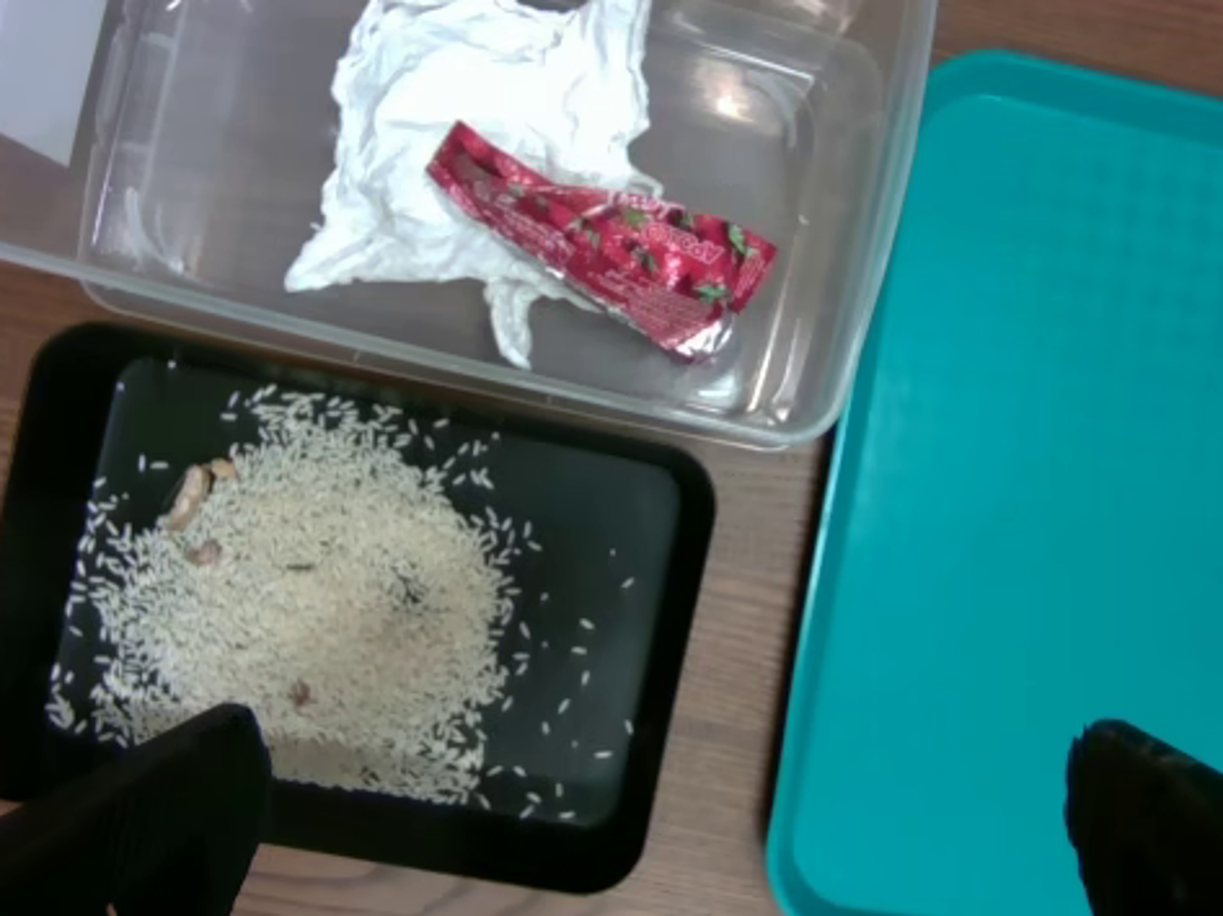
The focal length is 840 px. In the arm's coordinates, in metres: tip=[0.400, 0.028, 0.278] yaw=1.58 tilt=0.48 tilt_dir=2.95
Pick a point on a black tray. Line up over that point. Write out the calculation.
Black tray: pixel (614, 492)
Spot straight below the gripper: (603, 539)
Error right in the image ≈ 0.005 m
Error up in the image ≈ 0.020 m
Image right, in the arm's axes = (cos(yaw), sin(yaw)) = (cos(1.58), sin(1.58)) = (-0.009, 1.000)
Image up, in the arm's axes = (-sin(yaw), cos(yaw)) = (-1.000, -0.009)
Move = error right × image right + error up × image up = 0.005 × (-0.009, 1.000) + 0.020 × (-1.000, -0.009) = (-0.020, 0.005) m
Goal = tip + move = (0.400, 0.028) + (-0.020, 0.005) = (0.380, 0.033) m
Distance to move = √((-0.020)² + 0.005²) = 0.021 m
Lined up before the move (within 0.02 m)? 0.021 ≥ 0.02, so no
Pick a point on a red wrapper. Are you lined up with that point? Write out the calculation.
Red wrapper: pixel (673, 267)
Spot straight below the gripper: (603, 539)
Error right in the image ≈ 0.026 m
Error up in the image ≈ 0.113 m
Image right, in the arm's axes = (cos(yaw), sin(yaw)) = (cos(1.58), sin(1.58)) = (-0.009, 1.000)
Image up, in the arm's axes = (-sin(yaw), cos(yaw)) = (-1.000, -0.009)
Move = error right × image right + error up × image up = 0.026 × (-0.009, 1.000) + 0.113 × (-1.000, -0.009) = (-0.113, 0.025) m
Goal = tip + move = (0.400, 0.028) + (-0.113, 0.025) = (0.287, 0.053) m
Distance to move = √((-0.113)² + 0.025²) = 0.116 m
Lined up (within 0.02 m)? 0.116 ≥ 0.02, so no
